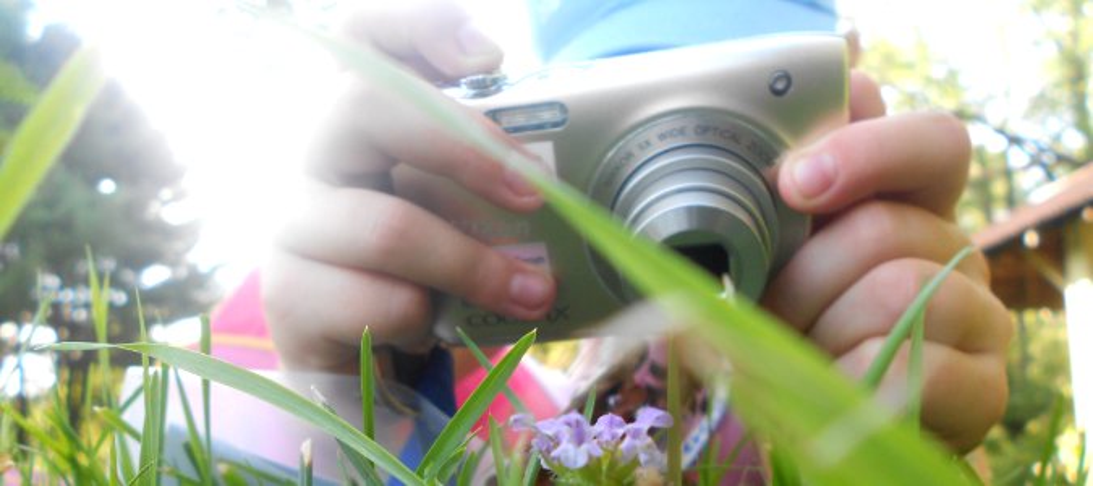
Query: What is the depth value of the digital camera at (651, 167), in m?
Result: 0.307 m
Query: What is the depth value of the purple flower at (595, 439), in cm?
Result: 21.8 cm
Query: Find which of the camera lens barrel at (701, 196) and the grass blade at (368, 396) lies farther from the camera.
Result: the camera lens barrel
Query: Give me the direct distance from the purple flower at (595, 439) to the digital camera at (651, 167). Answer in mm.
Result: 100 mm
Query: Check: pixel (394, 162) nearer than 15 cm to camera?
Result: no
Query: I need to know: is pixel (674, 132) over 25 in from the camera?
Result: no
